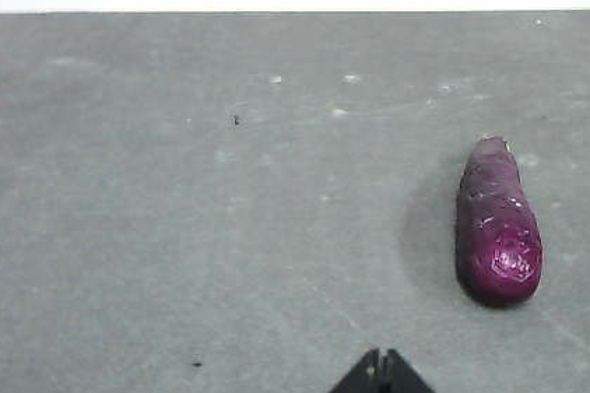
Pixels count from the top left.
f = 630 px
With x growing to the right, is centre_x minus the dark purple eggplant's x less than zero?

yes

If you were aiming the camera, would you swing it left or right to put the dark purple eggplant dead centre?

right

